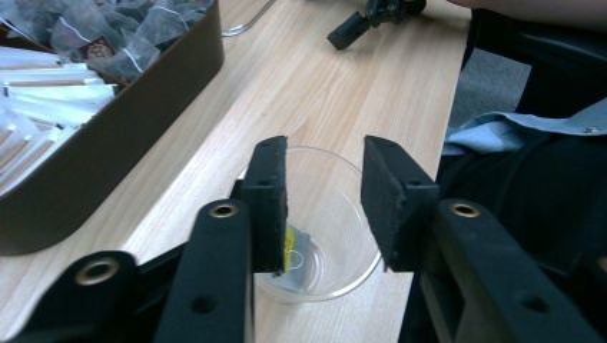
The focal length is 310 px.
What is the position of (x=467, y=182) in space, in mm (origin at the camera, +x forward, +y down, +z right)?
(308, 10, 163)

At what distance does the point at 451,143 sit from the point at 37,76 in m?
0.363

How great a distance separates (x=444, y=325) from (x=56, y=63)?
0.896 feet

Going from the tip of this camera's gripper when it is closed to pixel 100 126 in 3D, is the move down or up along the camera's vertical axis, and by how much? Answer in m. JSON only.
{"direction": "up", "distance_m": 0.023}

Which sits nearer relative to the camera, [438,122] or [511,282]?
[511,282]

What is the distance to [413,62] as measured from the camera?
343mm

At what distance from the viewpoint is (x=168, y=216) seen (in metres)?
0.222

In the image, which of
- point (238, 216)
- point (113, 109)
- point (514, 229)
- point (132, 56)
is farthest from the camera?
point (514, 229)

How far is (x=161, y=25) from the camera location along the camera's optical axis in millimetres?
229

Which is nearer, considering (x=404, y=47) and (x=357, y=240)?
(x=357, y=240)

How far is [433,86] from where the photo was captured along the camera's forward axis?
326 mm

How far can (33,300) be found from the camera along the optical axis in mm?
186

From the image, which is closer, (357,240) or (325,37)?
(357,240)

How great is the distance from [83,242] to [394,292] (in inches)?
8.39

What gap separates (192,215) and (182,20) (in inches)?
5.76

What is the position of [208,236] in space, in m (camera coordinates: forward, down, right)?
(0.068, 0.014, -0.021)

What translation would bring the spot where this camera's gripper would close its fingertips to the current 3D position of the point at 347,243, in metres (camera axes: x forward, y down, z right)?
(0.119, 0.057, 0.027)

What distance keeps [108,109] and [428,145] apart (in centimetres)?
25.4

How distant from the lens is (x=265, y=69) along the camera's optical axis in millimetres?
310

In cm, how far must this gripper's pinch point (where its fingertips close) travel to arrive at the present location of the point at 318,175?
14.7

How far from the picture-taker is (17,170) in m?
0.171

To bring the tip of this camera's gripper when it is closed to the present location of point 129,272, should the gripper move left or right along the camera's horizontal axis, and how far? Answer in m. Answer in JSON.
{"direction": "left", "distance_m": 0.038}

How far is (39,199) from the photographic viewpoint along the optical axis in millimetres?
172

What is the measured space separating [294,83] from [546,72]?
0.307 metres

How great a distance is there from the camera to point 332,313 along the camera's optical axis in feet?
0.667

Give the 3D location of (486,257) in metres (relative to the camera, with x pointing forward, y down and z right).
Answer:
(0.060, 0.017, 0.036)

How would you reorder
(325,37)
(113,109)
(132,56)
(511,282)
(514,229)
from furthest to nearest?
(325,37) > (514,229) > (132,56) > (113,109) > (511,282)
